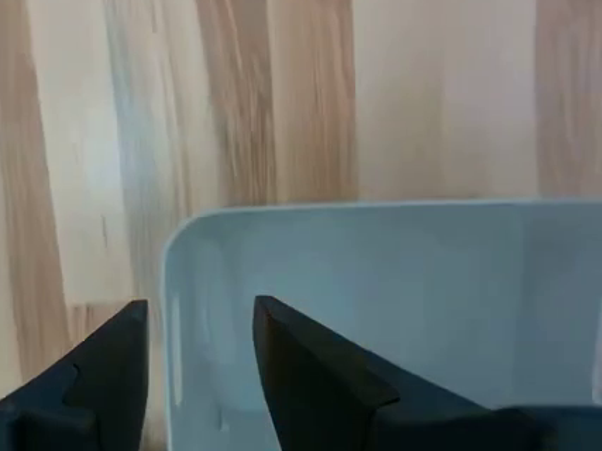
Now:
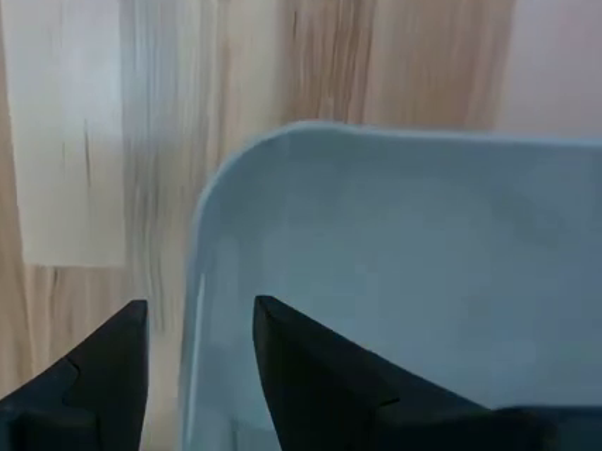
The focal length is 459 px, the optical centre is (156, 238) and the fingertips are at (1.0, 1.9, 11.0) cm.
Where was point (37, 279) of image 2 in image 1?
[75, 316]
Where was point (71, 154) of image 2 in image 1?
[93, 225]
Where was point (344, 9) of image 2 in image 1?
[255, 129]
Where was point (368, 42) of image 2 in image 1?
[272, 147]
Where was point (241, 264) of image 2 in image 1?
[208, 291]
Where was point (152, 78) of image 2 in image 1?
[141, 175]
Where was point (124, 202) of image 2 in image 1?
[130, 255]
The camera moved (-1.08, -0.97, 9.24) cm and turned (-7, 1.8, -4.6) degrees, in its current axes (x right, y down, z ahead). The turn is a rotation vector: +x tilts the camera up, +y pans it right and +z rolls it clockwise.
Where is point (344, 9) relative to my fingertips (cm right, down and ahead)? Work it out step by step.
Match in image 1: (255, 129)
Lens distortion: small
With the camera's turn undone = (255, 129) rotated by (7, -1.8, 4.6) degrees = (254, 77)
Parallax in x = 254 - 344 = -90 px
Pixels from centre = 254 - 156 = 98 px
Depth = (focal length × move right - pixels from centre × move ahead) / parallax = (459 × (-1.08) - 98 × 9.24) / (-90) = (-495.72 - 905.52) / (-90) = -1401.24 / (-90) = 15.6 cm
Right of the camera ≈ 6.5 cm
Down from the camera ≈ -7.9 cm
Offset = (right, down, depth) - fingertips = (6.5, -7.9, 15.6) - (1.0, 1.9, 11.0) = (5.5, -9.8, 4.6) cm
Between the fingers? no
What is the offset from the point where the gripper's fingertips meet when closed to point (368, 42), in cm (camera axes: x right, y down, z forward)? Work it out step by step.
Match in image 1: (272, 147)
Lens distortion: small
With the camera's turn undone = (272, 147) rotated by (7, -1.8, 4.6) degrees = (269, 97)
Parallax in x = 269 - 368 = -99 px
Pixels from centre = 269 - 156 = 113 px
Depth = (focal length × move right - pixels from centre × move ahead) / parallax = (459 × (-1.08) - 113 × 9.24) / (-99) = (-495.72 - 1044.12) / (-99) = -1539.84 / (-99) = 15.6 cm
Right of the camera = (x - centre x) × depth / focal length = (368 - 156) × 15.6 / 459 = 7.2 cm
Down from the camera = (y - centre y) × depth / focal length = (42 - 238) × 15.6 / 459 = -6.7 cm
Offset = (right, down, depth) - fingertips = (7.2, -6.7, 15.6) - (1.0, 1.9, 11.0) = (6.2, -8.6, 4.6) cm
Between the fingers? no
